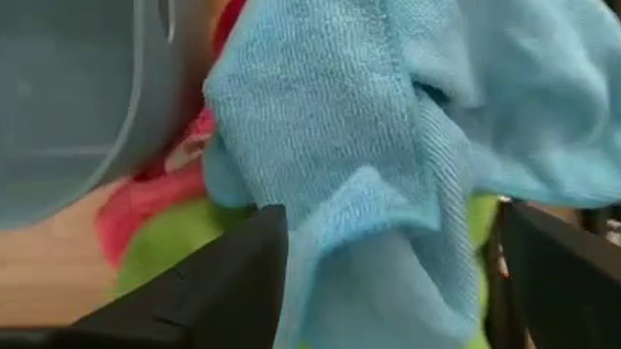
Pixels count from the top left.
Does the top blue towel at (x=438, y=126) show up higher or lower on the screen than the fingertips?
higher
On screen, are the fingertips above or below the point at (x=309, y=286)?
above
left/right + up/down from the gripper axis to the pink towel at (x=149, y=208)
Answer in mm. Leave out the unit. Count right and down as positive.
[-108, 55]
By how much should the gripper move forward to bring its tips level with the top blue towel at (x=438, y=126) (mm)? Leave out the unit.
78
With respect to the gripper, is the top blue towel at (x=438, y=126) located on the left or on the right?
right
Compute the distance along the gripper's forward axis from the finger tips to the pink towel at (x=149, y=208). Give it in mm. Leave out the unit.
109
